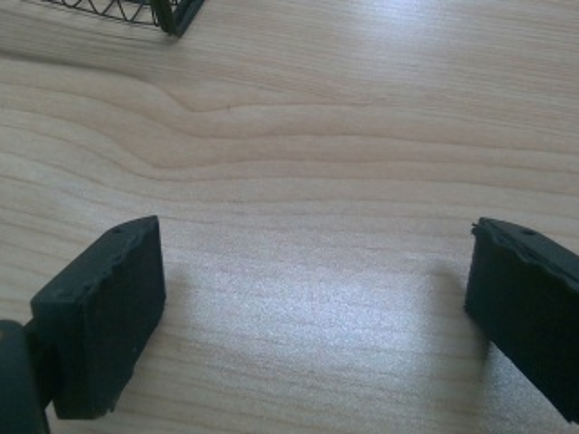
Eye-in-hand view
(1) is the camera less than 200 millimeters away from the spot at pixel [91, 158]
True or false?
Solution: true
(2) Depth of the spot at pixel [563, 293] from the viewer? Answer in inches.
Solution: 2.5 inches
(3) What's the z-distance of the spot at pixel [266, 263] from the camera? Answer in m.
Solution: 0.108 meters
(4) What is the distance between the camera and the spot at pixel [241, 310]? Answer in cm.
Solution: 10.2 centimeters
